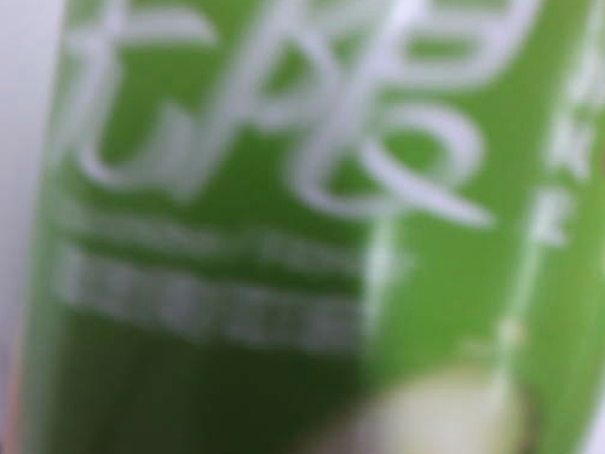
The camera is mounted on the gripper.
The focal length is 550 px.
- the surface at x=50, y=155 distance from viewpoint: 9.9 cm
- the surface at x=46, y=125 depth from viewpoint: 9.9 cm
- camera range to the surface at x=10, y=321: 10.7 cm
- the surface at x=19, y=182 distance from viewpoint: 10.2 cm
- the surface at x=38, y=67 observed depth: 9.8 cm
